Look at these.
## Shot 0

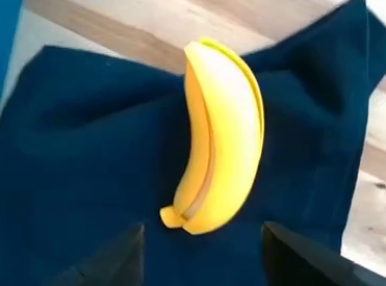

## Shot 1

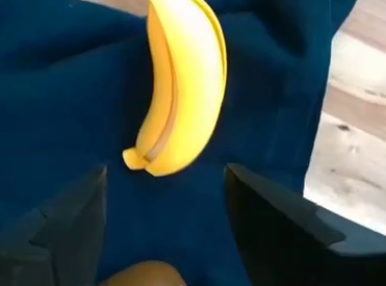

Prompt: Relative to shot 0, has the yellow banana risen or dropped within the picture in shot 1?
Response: Risen

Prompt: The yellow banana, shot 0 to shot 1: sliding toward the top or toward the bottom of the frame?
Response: Toward the top

